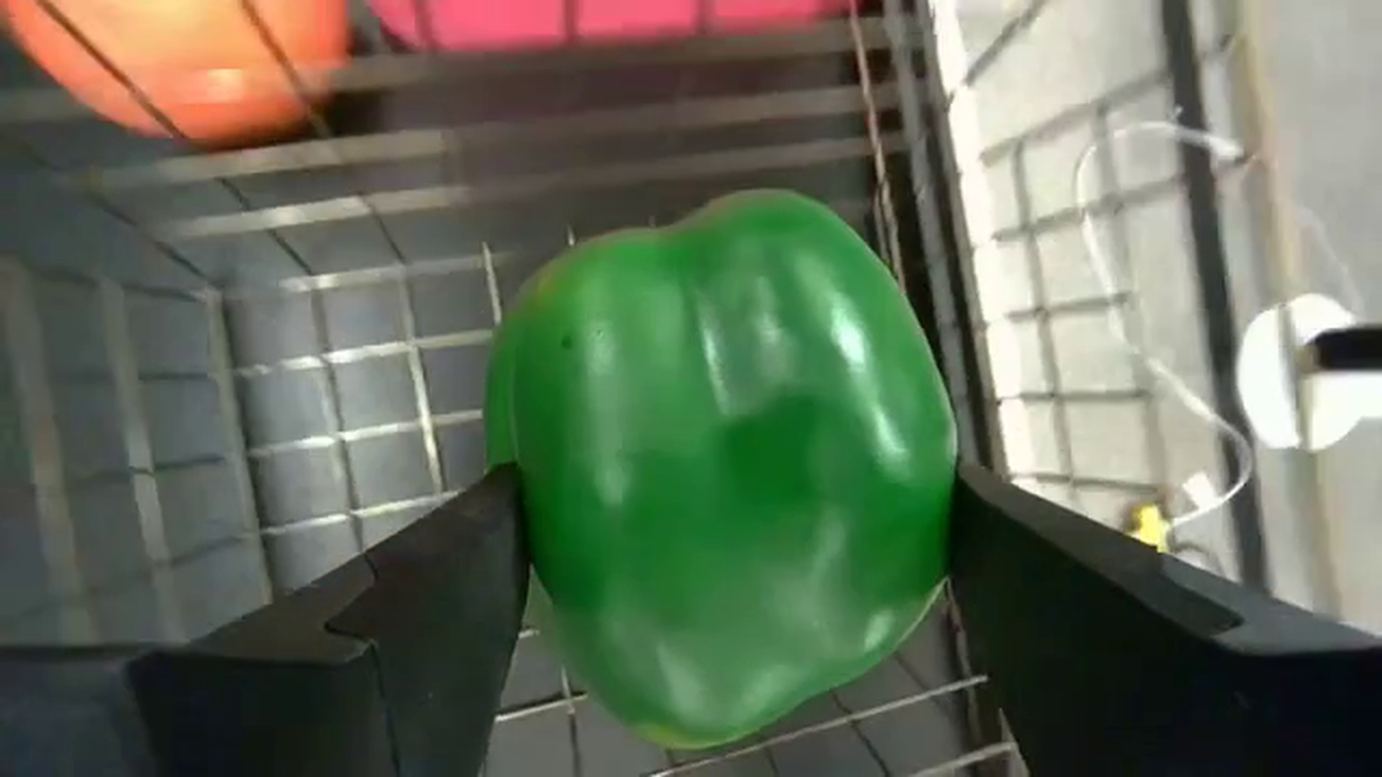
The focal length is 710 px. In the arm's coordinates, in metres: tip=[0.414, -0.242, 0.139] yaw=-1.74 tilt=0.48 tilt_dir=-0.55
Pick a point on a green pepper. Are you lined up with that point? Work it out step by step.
Green pepper: pixel (724, 452)
Going straight down, the gripper lands at: (755, 503)
Offset right in the picture ≈ -0.008 m
Offset up in the picture ≈ 0.008 m
Picture right, in the arm's axes = (cos(yaw), sin(yaw)) = (cos(-1.74), sin(-1.74)) = (-0.168, -0.986)
Picture up, in the arm's axes = (-sin(yaw), cos(yaw)) = (0.986, -0.168)
Move = offset right × picture right + offset up × picture up = -0.008 × (-0.168, -0.986) + 0.008 × (0.986, -0.168) = (0.009, 0.007) m
Target = tip + move = (0.414, -0.242) + (0.009, 0.007) = (0.423, -0.235) m
Length of the move = √(0.009² + 0.007²) = 0.011 m
Lined up (within 0.02 m)? 0.011 < 0.02, so yes
